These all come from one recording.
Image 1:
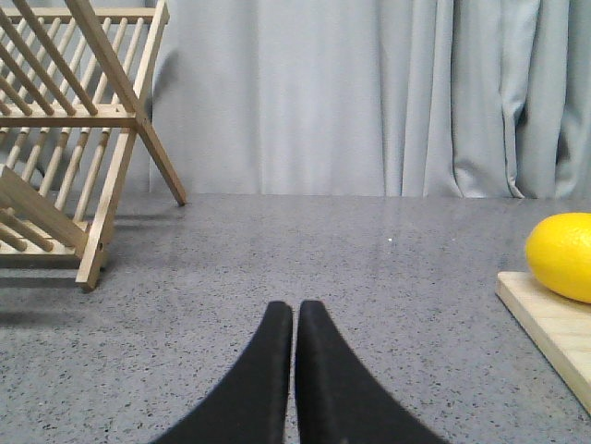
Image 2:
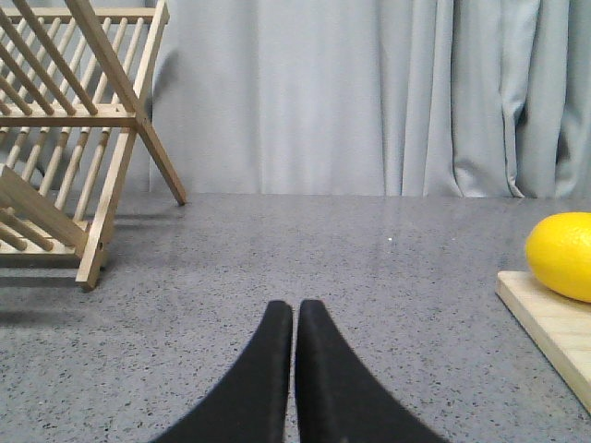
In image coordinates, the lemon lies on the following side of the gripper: right.
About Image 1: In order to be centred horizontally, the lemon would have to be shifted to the left.
